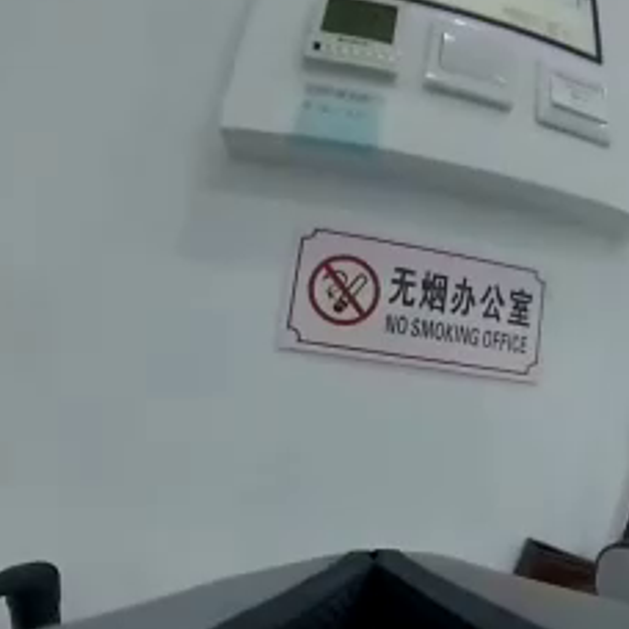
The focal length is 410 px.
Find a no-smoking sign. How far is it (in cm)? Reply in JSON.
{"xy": [387, 302], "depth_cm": 38.0}
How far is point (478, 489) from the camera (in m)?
0.39
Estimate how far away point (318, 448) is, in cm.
36.9
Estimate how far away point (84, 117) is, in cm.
34.1
